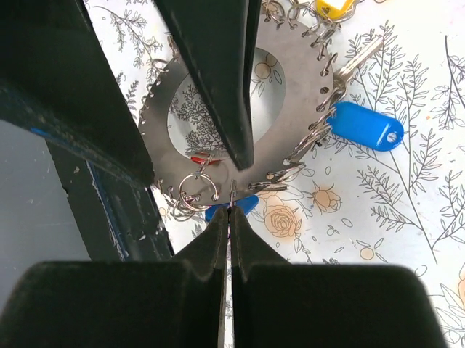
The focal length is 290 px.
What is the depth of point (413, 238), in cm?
18.7
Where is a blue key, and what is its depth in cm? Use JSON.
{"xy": [357, 123], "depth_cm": 17.6}
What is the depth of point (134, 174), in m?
0.108
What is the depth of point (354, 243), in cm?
20.3
